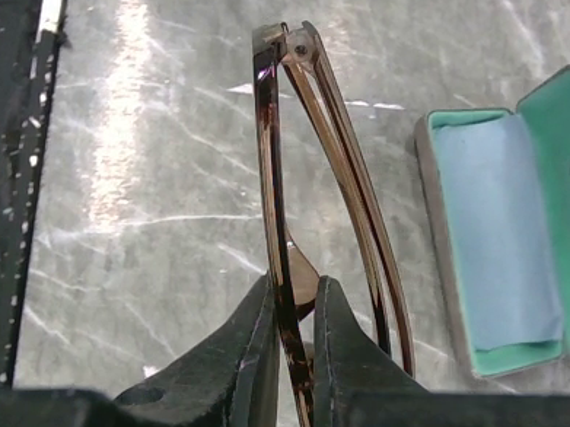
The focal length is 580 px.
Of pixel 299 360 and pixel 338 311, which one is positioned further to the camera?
pixel 299 360

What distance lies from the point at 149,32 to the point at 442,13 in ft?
0.632

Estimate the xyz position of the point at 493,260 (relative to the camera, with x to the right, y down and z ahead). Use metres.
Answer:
(0.125, 0.028, 0.336)

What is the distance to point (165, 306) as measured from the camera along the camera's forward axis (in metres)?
0.331

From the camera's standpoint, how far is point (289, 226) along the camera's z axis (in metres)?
0.346

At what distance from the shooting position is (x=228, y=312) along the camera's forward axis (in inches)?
13.16

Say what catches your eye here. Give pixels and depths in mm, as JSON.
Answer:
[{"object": "sunglasses", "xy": [330, 139], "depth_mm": 132}]

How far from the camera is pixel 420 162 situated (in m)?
0.357

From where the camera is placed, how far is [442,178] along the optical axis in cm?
34.8

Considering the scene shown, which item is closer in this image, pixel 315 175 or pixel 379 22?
pixel 315 175

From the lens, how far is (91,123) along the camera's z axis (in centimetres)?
34.6

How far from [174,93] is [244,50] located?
52 millimetres

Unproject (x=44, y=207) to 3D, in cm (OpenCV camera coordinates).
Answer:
(-13.7, -0.3, 33.5)

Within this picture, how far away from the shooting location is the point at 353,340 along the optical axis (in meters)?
0.100

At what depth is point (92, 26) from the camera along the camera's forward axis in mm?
358

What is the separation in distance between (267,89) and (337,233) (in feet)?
0.743

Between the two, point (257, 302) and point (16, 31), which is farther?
point (16, 31)

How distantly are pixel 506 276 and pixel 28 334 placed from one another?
274 millimetres
